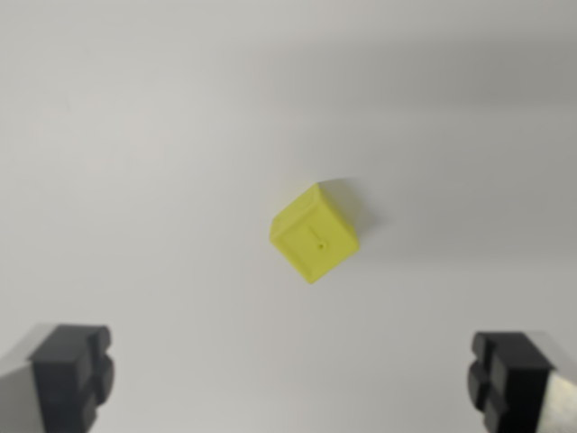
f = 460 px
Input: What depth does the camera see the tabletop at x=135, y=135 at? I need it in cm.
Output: Close to 39.0 centimeters.
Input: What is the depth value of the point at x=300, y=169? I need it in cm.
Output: Approximately 40.0 centimeters.
